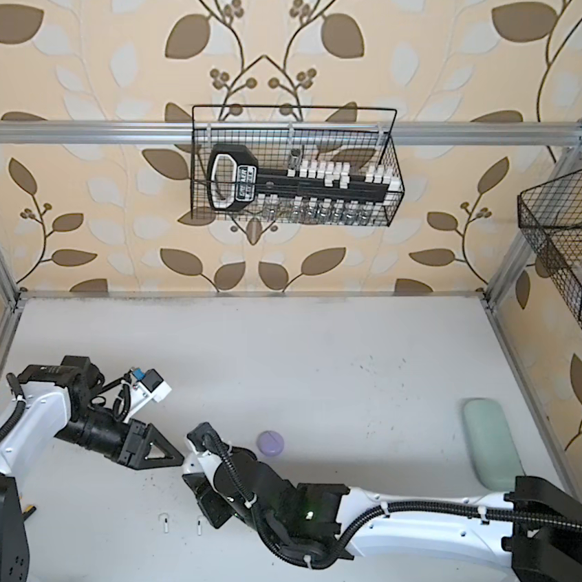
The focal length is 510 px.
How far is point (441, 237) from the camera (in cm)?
113.9
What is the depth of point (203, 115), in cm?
91.8
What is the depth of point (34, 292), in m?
1.268
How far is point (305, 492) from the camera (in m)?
0.620
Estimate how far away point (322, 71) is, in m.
0.866
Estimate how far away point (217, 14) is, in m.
0.805
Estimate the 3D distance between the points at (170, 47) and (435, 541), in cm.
82.0
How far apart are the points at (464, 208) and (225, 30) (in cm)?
61.0
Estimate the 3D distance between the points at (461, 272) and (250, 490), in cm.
89.8
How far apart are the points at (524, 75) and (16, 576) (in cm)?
106.2
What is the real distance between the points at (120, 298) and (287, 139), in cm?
53.8
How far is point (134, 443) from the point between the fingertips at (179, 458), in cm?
9.7
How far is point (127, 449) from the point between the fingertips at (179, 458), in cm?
10.5
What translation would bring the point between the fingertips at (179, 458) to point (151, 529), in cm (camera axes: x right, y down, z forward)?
-5.7, 14.5, 9.9
